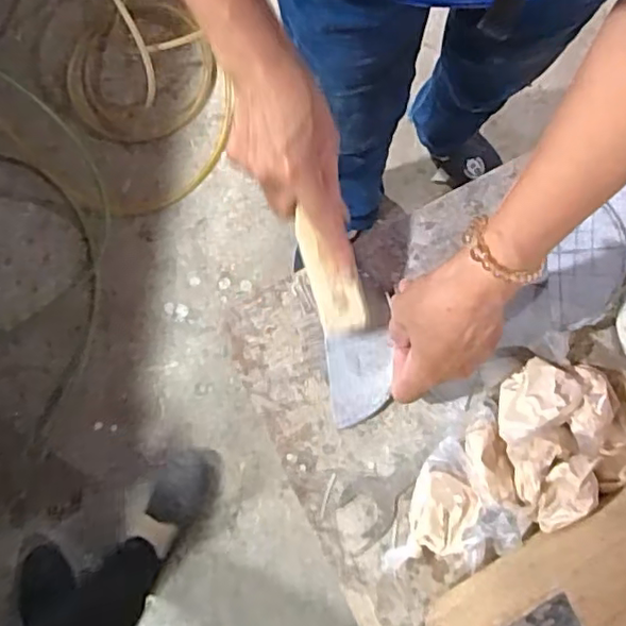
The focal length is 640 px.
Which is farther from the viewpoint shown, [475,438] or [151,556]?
[151,556]

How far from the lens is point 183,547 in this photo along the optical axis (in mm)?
1172

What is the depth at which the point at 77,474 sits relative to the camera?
1202mm

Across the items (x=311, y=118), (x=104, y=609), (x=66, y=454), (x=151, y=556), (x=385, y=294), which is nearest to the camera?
(x=311, y=118)

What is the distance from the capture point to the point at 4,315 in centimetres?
123.8

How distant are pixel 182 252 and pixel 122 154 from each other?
0.21 m

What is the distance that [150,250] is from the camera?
3.975 ft

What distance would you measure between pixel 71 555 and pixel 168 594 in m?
0.17

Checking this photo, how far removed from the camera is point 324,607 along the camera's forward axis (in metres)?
1.13

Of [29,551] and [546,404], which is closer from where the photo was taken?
[546,404]

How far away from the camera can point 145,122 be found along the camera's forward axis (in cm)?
121.4

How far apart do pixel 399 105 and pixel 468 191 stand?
1.017 feet

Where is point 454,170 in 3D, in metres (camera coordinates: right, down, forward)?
(0.254, -0.256, 1.104)

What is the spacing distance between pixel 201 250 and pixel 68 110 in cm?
37.0

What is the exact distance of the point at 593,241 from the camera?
452 millimetres

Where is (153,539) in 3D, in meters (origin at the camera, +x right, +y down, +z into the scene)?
(-0.234, 0.341, 1.118)

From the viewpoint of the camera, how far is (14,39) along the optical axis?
1.27 meters

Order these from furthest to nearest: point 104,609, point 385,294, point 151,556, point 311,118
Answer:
point 151,556
point 104,609
point 385,294
point 311,118

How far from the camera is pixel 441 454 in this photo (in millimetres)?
466

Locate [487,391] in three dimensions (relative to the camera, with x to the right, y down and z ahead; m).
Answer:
(0.131, 0.057, 0.475)

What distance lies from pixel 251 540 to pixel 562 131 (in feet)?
3.27

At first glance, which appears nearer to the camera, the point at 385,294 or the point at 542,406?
the point at 542,406

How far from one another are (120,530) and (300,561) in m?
0.31
